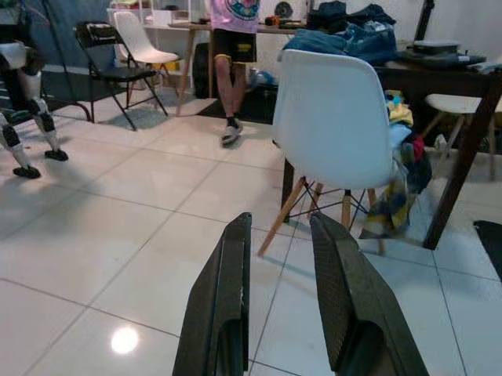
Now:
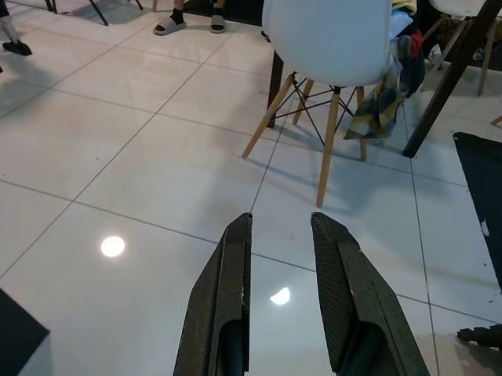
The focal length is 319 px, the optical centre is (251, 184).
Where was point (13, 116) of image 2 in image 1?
[44, 218]
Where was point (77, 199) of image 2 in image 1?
[93, 304]
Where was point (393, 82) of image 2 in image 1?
[401, 187]
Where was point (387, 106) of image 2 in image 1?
[398, 208]
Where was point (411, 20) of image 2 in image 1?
[410, 131]
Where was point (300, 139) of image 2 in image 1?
hidden
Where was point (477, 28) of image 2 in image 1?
[475, 130]
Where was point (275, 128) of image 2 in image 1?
[291, 222]
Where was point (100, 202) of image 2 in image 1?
[116, 306]
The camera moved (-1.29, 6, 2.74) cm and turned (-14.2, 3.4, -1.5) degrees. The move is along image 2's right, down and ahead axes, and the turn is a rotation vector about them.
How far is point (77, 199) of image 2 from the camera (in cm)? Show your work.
Match in image 1: (93, 304)
Lens distortion: small
With the camera's turn undone = (93, 304) rotated by (14.2, -3.4, 1.5) degrees = (77, 218)
Disparity in y = 218 − 199 = 19 px
Pixels from centre = 218 − 184 = 34 px
Depth = (focal length × move down − pixels from centre × move ahead) ÷ disparity = (319 × 6 − 34 × 2.74) ÷ 19 = (1914 − 93.16) ÷ 19 = 1820.84 ÷ 19 = 95.8 cm
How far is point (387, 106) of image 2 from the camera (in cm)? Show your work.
Match in image 1: (398, 208)
Lens distortion: small
With the camera's turn undone = (398, 208) rotated by (14.2, -3.4, 1.5) degrees = (377, 132)
Disparity in y = 132 − 106 = 26 px
Pixels from centre = 132 − 184 = -52 px
Depth = (focal length × move down − pixels from centre × move ahead) ÷ disparity = (319 × 6 − (-52) × 2.74) ÷ 26 = (1914 − (-142.48)) ÷ 26 = 2056.48 ÷ 26 = 79.1 cm
